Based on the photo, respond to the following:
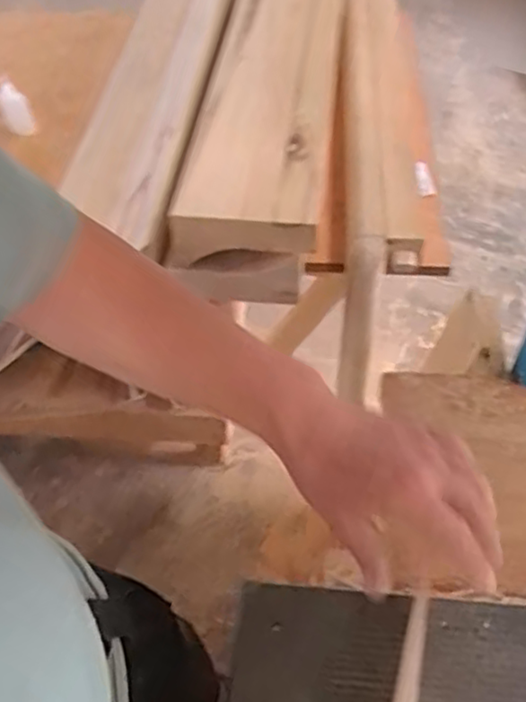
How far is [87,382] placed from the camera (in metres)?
1.390

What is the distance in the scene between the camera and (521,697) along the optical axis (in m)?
0.454

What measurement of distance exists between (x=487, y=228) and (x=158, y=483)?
1.151 meters

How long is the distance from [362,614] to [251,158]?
0.551m

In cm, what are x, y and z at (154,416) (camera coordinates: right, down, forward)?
(-22.2, 13.4, 137.2)

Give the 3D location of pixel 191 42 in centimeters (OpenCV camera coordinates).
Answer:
(-12.8, -55.1, 117.6)

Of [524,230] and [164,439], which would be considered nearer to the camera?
[164,439]

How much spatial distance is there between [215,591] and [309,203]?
895 millimetres

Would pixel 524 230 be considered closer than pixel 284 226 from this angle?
No

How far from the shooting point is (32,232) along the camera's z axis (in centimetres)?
40.7

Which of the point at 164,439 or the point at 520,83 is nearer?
the point at 164,439

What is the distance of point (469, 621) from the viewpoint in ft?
1.584

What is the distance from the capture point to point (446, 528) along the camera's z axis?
1.385ft

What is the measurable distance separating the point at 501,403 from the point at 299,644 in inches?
10.56

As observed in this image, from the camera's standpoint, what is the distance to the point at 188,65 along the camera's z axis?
1.157 meters

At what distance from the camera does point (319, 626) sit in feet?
1.585

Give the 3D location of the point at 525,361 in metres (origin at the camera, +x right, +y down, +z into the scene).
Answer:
(0.254, 0.010, 0.650)

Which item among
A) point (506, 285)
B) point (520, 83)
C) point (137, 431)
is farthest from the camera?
point (520, 83)

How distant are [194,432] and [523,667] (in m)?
0.971

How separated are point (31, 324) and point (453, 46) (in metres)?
2.425

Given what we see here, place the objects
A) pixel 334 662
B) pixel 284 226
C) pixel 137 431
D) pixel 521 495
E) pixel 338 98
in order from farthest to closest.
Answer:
1. pixel 137 431
2. pixel 338 98
3. pixel 284 226
4. pixel 521 495
5. pixel 334 662

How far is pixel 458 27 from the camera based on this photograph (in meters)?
2.358

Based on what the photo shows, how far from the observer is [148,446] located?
142.9 cm
